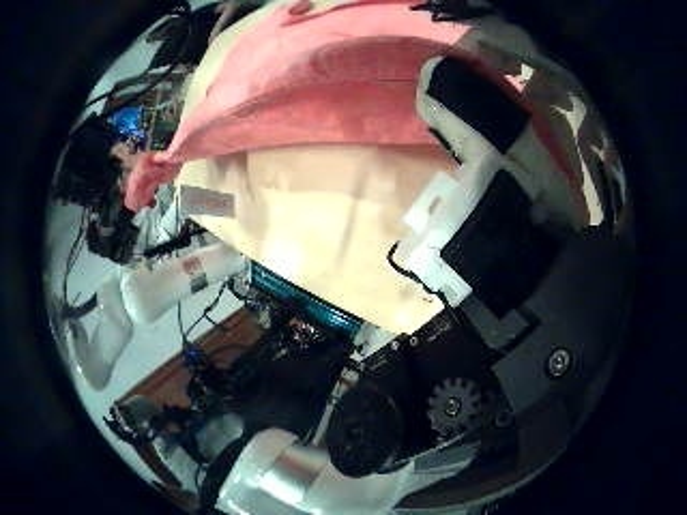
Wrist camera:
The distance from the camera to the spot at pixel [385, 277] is 21.5 cm.
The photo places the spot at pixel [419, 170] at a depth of 15.5 cm.
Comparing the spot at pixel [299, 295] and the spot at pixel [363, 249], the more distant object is the spot at pixel [299, 295].
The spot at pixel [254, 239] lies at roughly 29.9 cm from the camera.
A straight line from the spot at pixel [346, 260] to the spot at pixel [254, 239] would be 19.5 cm long.
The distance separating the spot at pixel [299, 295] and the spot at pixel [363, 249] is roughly 22.9 cm.
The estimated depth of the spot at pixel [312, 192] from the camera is 21.6 cm.
